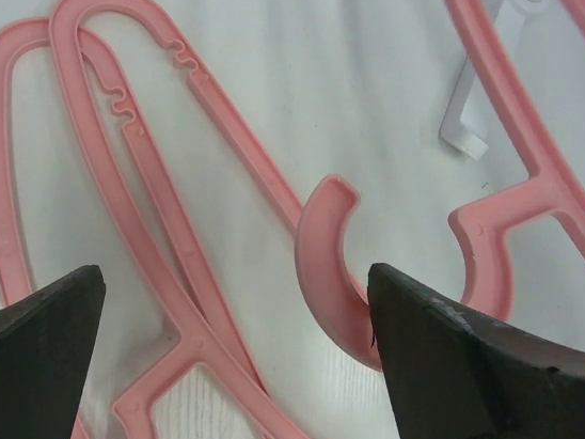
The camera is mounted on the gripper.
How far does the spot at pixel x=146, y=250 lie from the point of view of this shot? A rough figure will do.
about 26 centimetres

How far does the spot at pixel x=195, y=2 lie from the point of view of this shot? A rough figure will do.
about 31 centimetres

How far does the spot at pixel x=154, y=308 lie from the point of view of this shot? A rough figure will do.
about 26 centimetres

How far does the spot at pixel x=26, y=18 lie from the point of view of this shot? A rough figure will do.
about 25 centimetres

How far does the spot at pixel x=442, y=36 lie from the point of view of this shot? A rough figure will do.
about 41 centimetres

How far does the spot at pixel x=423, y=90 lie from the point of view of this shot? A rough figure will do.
about 38 centimetres

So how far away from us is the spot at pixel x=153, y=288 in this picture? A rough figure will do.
about 25 centimetres

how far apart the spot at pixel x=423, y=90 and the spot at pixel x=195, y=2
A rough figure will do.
about 19 centimetres

